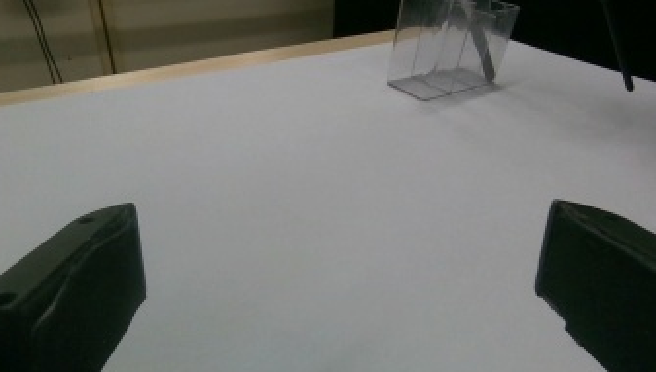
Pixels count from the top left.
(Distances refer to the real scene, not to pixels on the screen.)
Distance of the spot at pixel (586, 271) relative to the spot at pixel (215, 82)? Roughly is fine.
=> 16 inches
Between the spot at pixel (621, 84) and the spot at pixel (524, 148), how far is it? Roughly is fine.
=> 10 inches
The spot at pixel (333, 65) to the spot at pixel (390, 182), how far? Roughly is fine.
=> 10 inches
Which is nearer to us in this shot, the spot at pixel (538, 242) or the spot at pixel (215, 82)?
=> the spot at pixel (538, 242)
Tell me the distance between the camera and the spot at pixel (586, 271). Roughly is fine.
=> 3 inches
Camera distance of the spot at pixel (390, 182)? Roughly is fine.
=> 13 inches
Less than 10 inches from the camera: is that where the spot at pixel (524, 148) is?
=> no
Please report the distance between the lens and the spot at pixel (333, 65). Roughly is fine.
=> 20 inches
